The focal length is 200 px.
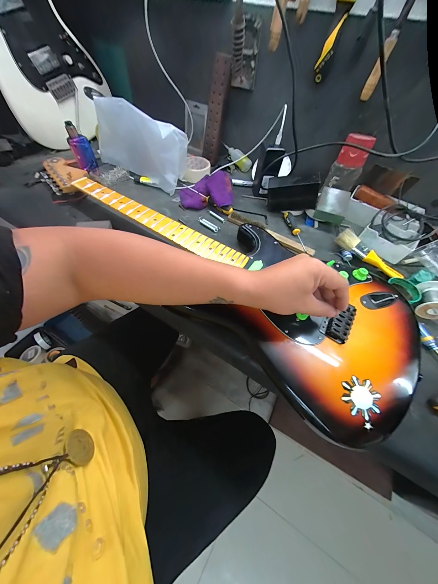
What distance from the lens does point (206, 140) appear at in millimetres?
643

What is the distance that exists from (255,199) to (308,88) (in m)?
0.263

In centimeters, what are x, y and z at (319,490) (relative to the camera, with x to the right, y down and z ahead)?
(33.7, 66.9, 66.9)

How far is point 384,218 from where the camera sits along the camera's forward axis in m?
0.477

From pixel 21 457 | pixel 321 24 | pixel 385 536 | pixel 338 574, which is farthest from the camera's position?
pixel 385 536

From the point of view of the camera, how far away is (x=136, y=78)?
2.229 ft

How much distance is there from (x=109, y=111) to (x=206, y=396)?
1102 millimetres

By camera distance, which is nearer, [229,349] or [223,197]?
[229,349]

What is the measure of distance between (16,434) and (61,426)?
59 millimetres

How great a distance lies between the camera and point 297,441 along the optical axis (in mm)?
882

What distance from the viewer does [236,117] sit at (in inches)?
23.49

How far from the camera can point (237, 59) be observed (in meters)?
0.497

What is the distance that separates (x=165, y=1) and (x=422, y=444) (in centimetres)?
99.8

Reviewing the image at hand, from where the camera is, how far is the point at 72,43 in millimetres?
573

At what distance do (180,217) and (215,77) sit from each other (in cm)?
39.6

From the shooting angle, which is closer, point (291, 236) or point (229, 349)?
point (229, 349)

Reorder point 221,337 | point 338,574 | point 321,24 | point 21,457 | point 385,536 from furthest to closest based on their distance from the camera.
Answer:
point 385,536 → point 338,574 → point 321,24 → point 221,337 → point 21,457

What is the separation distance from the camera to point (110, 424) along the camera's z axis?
0.315m

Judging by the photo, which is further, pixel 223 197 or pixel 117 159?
pixel 117 159

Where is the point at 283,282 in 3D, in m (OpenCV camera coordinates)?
(0.084, -0.013, 0.257)

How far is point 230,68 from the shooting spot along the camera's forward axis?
0.519 m

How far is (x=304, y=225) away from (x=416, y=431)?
1.514 ft

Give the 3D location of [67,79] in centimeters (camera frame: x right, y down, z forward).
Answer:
(-44.0, -61.8, 57.8)
